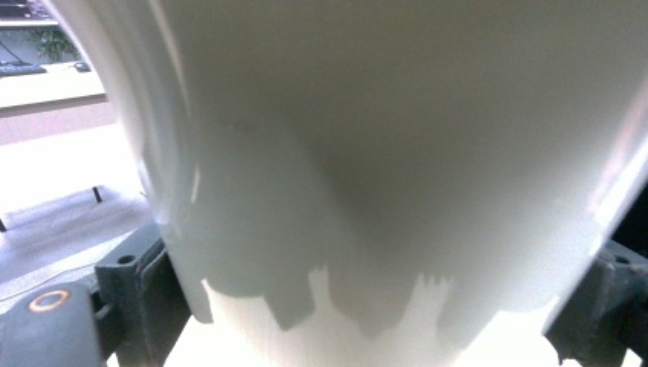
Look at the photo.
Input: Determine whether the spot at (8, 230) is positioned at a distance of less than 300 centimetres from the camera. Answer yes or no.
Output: Yes.
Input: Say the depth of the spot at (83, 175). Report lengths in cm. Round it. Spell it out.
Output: One hundred twenty-seven centimetres.
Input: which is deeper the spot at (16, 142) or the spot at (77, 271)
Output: The spot at (77, 271).
